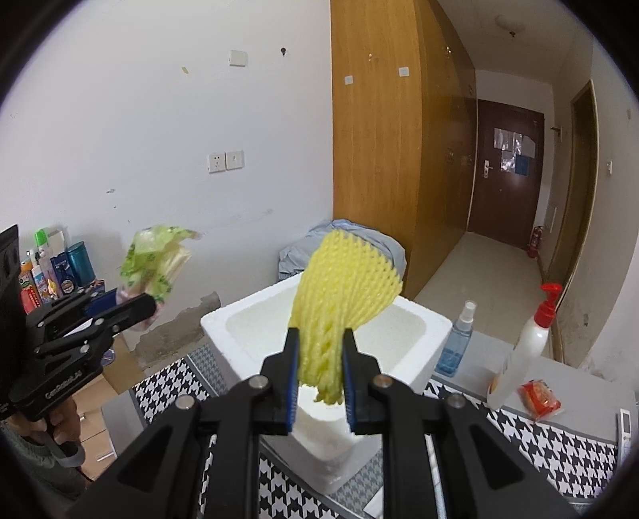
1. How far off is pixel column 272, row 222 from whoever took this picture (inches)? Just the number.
50.6
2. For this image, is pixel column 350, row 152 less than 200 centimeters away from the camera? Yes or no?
yes
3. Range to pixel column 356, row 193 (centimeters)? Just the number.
146.2
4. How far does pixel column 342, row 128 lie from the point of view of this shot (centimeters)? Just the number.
132.6
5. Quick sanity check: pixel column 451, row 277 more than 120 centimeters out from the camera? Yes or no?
yes
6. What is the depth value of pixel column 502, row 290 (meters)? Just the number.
1.812
